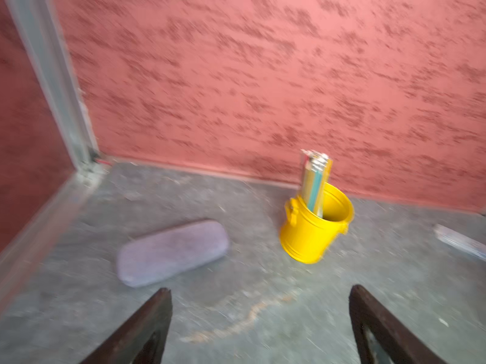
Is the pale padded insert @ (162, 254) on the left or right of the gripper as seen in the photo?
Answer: left
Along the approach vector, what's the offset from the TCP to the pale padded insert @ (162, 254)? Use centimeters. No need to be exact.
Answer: 16
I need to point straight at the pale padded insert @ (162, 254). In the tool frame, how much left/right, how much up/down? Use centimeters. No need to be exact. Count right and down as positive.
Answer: (-14, 14)
